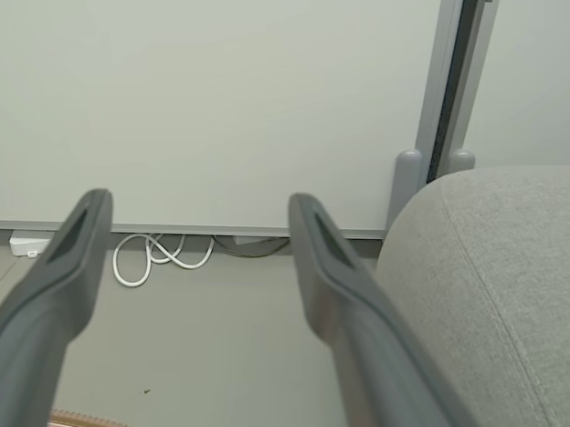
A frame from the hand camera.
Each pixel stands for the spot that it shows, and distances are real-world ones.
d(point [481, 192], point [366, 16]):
33.5 centimeters.
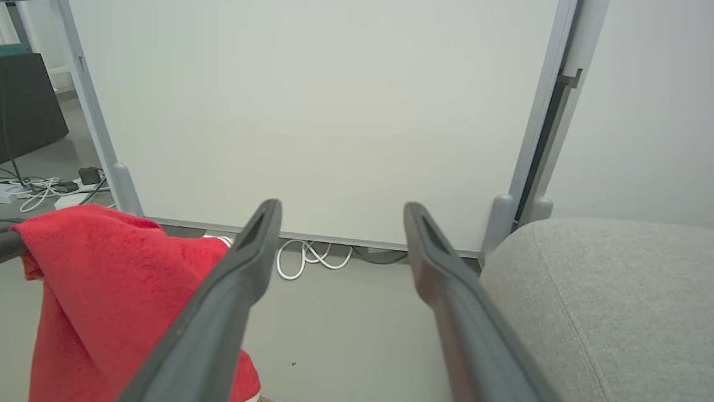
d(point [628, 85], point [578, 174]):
18.3 centimeters.
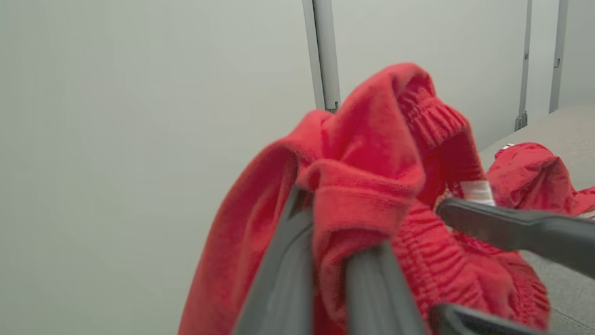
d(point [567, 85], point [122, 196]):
149.4 centimeters.
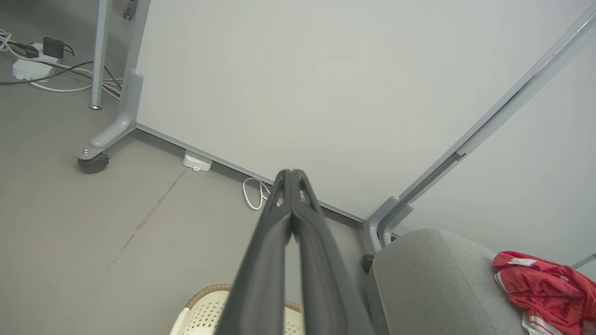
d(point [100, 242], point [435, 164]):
99.1 centimeters.
